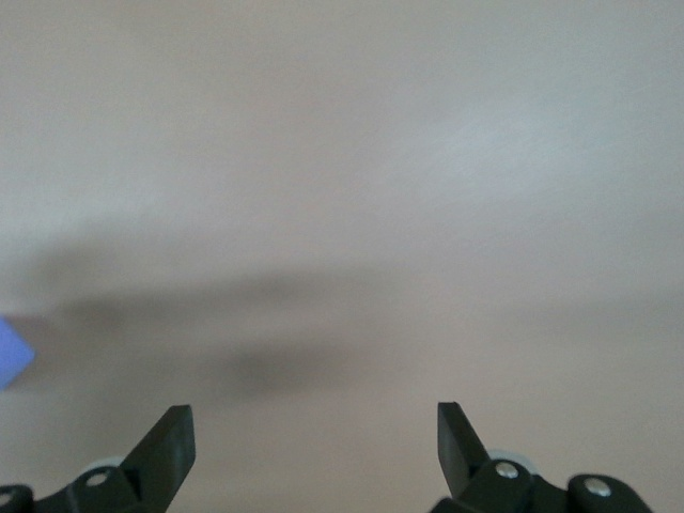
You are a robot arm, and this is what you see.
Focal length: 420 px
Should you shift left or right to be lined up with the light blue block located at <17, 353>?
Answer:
Left.
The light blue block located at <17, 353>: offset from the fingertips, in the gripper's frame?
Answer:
31.3 cm to the left, 6.3 cm down, 24.2 cm forward.
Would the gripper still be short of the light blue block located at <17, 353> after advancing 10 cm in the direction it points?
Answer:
Yes.
